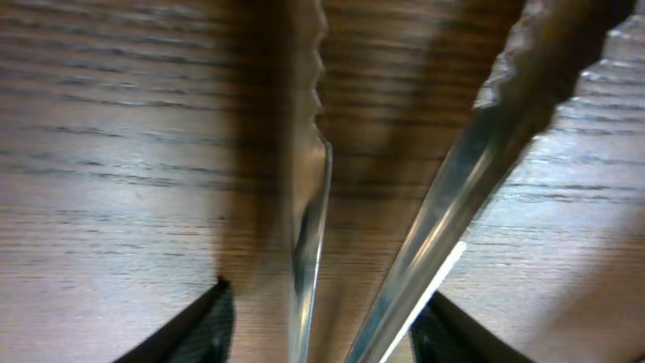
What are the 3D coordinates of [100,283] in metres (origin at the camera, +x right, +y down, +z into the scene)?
(-0.062, 0.028, 0.089)

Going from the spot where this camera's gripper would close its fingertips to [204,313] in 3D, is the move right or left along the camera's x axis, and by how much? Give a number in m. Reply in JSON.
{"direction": "left", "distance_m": 0.026}

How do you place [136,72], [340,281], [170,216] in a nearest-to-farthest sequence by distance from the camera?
[136,72], [170,216], [340,281]

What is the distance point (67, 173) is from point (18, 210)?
0.018m

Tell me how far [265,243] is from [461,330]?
0.047 metres

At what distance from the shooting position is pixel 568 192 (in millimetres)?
76

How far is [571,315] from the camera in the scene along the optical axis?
11.6 centimetres

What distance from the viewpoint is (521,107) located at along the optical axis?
60 mm

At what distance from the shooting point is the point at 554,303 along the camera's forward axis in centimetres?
11.0

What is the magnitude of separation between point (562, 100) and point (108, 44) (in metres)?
0.078

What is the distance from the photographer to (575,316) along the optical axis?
117mm

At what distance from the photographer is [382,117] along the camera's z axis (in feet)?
0.198

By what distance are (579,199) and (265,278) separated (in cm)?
8.2

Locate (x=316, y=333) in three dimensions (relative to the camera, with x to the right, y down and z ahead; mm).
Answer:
(-2, 53, 114)

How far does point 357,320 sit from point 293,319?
0.070ft

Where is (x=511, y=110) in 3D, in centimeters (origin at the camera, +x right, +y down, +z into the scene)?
(3.5, -1.3, 6.1)

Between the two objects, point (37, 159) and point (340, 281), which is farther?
point (340, 281)

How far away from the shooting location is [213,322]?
0.077 m

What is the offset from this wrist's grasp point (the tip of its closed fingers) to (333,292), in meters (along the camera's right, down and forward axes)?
(0.004, -0.001, 0.003)

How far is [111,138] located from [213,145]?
1.9cm

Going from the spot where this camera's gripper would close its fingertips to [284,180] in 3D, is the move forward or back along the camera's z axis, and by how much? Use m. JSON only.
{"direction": "back", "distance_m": 0.026}

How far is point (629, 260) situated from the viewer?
9.6cm

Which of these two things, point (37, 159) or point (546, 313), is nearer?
point (37, 159)

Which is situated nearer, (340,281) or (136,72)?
(136,72)

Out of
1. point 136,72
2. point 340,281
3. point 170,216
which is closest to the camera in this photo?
point 136,72

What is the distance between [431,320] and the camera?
0.246 feet

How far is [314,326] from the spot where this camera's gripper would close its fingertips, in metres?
0.022
